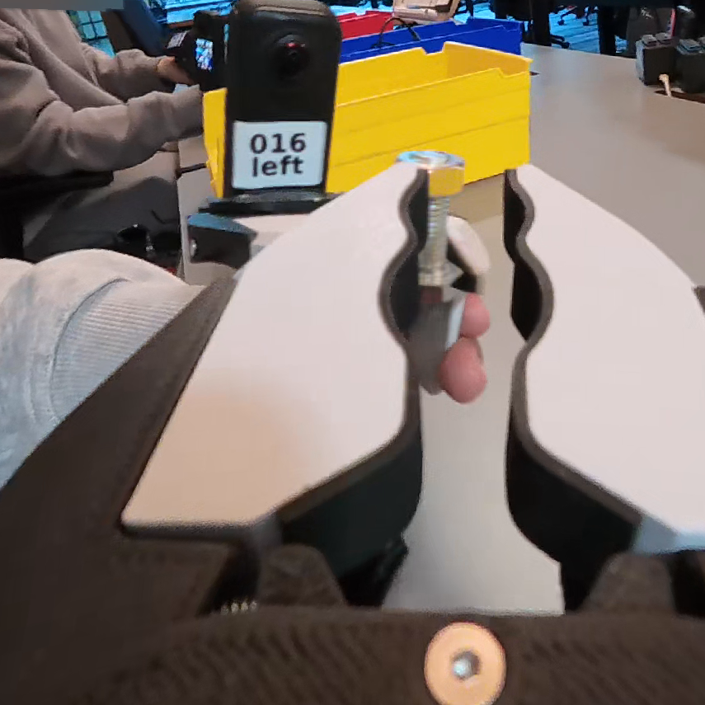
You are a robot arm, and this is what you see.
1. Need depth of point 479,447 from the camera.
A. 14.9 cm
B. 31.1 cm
B
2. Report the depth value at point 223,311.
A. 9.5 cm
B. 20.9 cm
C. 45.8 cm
A
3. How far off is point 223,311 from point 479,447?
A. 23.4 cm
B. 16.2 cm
A
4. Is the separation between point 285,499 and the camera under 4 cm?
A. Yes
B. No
B
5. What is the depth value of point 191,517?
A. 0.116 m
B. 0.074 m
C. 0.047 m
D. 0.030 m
B
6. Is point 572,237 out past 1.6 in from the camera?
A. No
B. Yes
B
